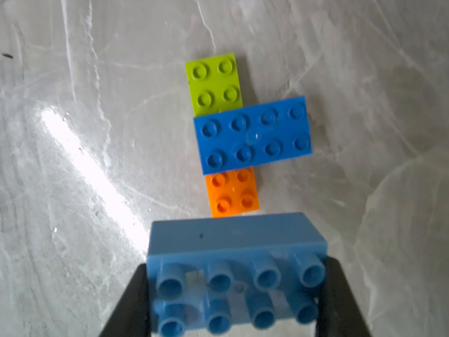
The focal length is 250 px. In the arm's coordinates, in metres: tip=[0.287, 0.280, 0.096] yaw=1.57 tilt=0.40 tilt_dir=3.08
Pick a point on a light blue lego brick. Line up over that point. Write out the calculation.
Light blue lego brick: at (234, 271)
Spot straight below the gripper: (208, 279)
Gap right in the picture ≈ 0.009 m
Gap up in the picture ≈ 0.008 m
Picture right, in the arm's axes = (cos(yaw), sin(yaw)) = (cos(1.57), sin(1.57)) = (0.001, 1.000)
Picture up, in the arm's axes = (-sin(yaw), cos(yaw)) = (-1.000, 0.001)
Move = gap right × picture right + gap up × picture up = 0.009 × (0.001, 1.000) + 0.008 × (-1.000, 0.001) = (-0.008, 0.009) m
Goal = tip + move = (0.287, 0.280) + (-0.008, 0.009) = (0.279, 0.289) m
Length of the move = √((-0.008)² + 0.009²) = 0.012 m
Already lined up (within 0.02 m)? 0.012 < 0.02, so yes
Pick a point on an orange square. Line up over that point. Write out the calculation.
Orange square: at (231, 187)
Spot straight below the gripper: (208, 279)
Gap right in the picture ≈ 0.017 m
Gap up in the picture ≈ 0.016 m
Picture right, in the arm's axes = (cos(yaw), sin(yaw)) = (cos(1.57), sin(1.57)) = (0.001, 1.000)
Picture up, in the arm's axes = (-sin(yaw), cos(yaw)) = (-1.000, 0.001)
Move = gap right × picture right + gap up × picture up = 0.017 × (0.001, 1.000) + 0.016 × (-1.000, 0.001) = (-0.016, 0.017) m
Goal = tip + move = (0.287, 0.280) + (-0.016, 0.017) = (0.271, 0.297) m
Length of the move = √((-0.016)² + 0.017²) = 0.023 m
Already lined up (within 0.02 m)? 0.023 ≥ 0.02, so no
